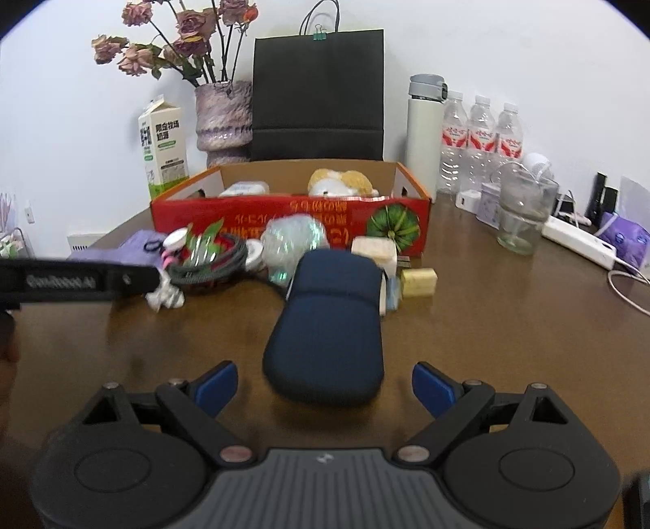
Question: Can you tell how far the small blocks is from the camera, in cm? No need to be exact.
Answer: ~26 centimetres

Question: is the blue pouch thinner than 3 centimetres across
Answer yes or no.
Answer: no

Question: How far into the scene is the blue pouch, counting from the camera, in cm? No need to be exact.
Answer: ~18 centimetres

